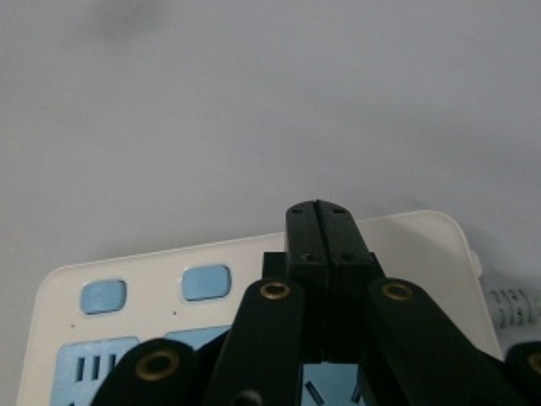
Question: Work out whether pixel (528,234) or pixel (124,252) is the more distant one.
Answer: The more distant is pixel (124,252).

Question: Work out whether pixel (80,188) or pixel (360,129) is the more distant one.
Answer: The more distant is pixel (80,188).

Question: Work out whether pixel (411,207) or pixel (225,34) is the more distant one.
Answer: The more distant is pixel (225,34).

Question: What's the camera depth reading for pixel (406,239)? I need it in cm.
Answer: It's roughly 12.3 cm from the lens.

